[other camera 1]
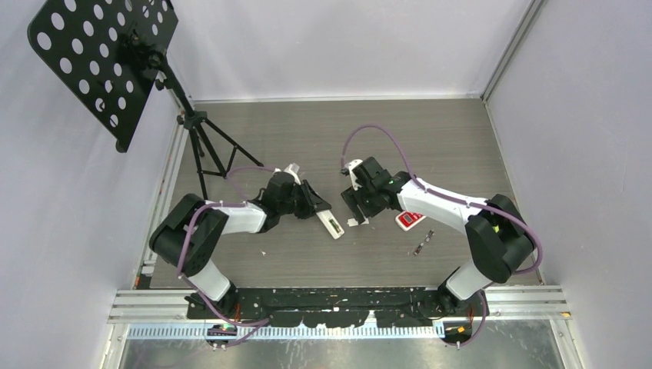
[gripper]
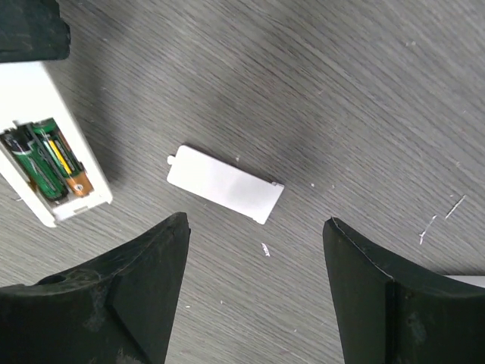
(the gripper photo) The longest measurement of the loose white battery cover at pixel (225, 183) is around 6.5 centimeters.
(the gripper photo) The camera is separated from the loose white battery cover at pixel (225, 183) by 18.4 centimeters.
